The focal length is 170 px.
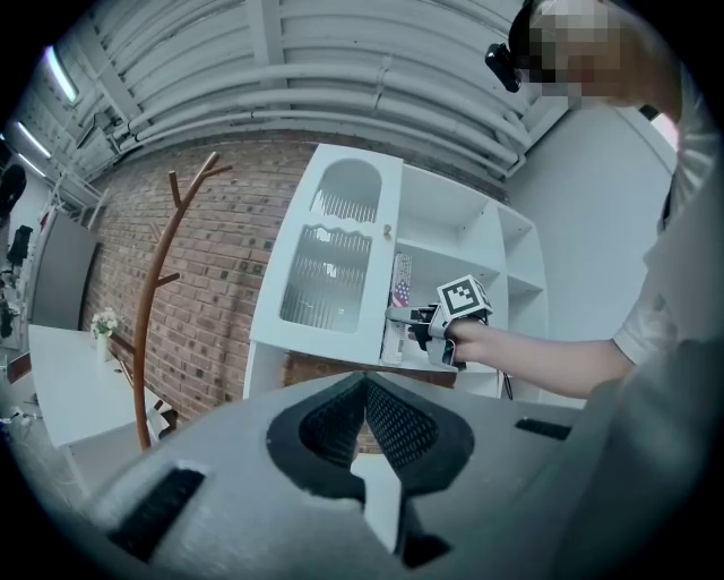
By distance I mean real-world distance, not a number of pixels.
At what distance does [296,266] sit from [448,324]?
343mm

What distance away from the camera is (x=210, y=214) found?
27.61 inches

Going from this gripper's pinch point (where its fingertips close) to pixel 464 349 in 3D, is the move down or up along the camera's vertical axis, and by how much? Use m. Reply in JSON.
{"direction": "down", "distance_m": 0.050}

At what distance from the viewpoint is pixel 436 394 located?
3.07 inches

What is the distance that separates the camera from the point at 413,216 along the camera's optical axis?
2.437ft

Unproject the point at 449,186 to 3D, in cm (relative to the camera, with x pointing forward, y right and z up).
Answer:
(54.8, 33.4, 38.9)

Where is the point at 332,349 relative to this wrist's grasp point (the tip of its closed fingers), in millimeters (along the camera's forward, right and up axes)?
(245, -72, -77)

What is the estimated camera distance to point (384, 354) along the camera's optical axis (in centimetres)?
36.3

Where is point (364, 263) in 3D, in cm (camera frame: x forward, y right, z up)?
(40.8, 0.8, 6.2)

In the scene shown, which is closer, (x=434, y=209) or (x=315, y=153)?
(x=315, y=153)

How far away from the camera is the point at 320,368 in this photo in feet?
2.076

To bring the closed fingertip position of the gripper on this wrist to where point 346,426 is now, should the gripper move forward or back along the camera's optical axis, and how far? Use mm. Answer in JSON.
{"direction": "back", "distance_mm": 25}

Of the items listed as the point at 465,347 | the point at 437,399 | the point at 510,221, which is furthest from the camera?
the point at 510,221

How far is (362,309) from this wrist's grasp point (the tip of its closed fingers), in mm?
269

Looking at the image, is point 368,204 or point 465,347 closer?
point 465,347

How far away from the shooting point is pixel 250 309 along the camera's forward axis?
25.32 inches

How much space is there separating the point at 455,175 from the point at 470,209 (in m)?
0.615

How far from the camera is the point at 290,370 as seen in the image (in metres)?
0.614

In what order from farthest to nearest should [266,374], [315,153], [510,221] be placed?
[510,221] → [315,153] → [266,374]

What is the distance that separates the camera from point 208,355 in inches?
22.64

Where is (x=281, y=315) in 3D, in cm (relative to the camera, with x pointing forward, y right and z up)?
(36.2, -18.1, -6.0)

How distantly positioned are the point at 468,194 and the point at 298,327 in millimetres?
747

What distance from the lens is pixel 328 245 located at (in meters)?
0.410

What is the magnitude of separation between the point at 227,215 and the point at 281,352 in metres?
0.746

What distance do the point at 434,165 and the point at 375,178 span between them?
0.844m

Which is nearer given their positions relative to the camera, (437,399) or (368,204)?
(437,399)

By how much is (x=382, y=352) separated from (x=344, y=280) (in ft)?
0.615
